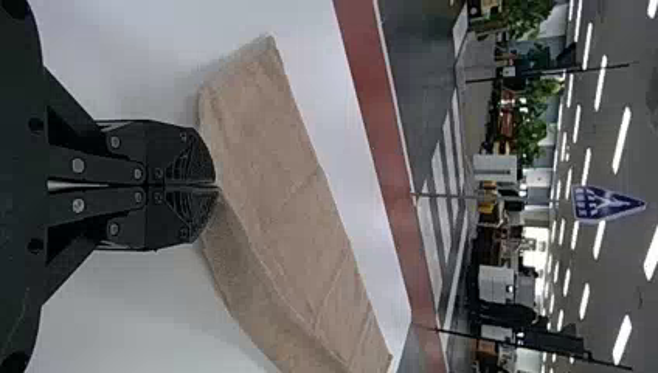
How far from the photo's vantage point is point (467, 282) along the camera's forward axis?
879.7cm

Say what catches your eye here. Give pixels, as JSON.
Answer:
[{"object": "towel", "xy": [272, 156]}]

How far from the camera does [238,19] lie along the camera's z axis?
15.99 inches

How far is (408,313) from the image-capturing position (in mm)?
1031

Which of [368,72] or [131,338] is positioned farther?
[368,72]

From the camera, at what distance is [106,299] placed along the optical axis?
0.987 feet

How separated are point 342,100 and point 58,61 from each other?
438 mm

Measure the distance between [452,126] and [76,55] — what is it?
659.7 cm

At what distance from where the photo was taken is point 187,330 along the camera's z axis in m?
0.37

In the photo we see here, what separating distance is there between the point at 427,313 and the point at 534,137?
7752mm

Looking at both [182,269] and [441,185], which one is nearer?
[182,269]

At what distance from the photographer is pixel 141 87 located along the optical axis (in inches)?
12.39

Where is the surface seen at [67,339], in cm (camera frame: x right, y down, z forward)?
(-21.6, 12.8, 27.5)

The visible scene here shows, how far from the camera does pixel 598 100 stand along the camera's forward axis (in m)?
7.64

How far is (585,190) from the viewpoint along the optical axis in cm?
307.5

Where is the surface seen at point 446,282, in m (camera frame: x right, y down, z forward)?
(2.153, 1.785, 6.174)

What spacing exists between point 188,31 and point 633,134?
23.060 feet
